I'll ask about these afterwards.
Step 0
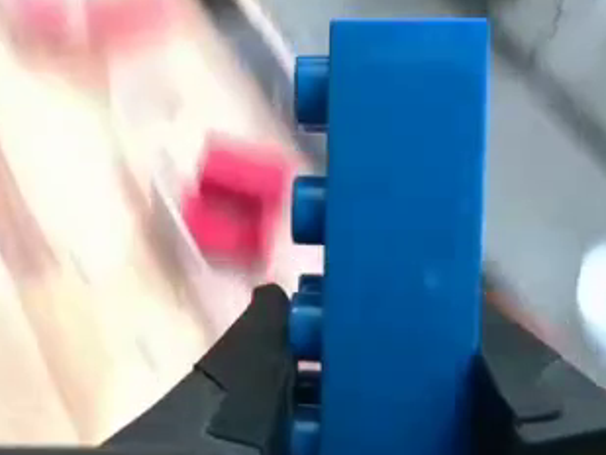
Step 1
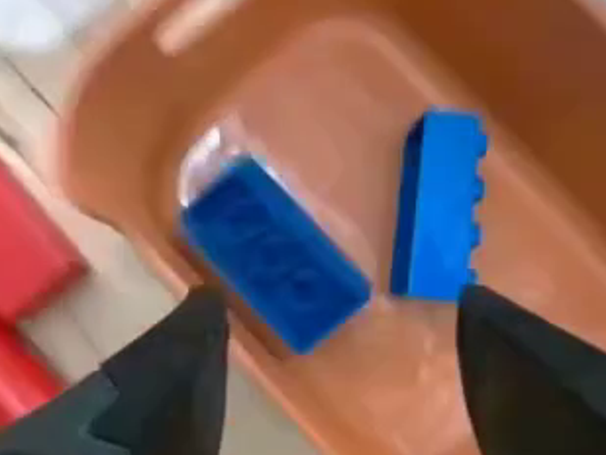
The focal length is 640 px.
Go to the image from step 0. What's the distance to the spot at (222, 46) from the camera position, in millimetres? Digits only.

510

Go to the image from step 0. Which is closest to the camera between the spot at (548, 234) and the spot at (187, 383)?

spot at (187, 383)

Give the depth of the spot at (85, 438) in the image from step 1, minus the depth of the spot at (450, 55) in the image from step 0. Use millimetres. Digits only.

-20

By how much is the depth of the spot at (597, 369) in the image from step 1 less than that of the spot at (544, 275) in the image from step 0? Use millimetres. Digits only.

1479

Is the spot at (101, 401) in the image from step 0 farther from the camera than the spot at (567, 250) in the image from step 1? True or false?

True

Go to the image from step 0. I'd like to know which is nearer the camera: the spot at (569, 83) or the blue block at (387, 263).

blue block at (387, 263)

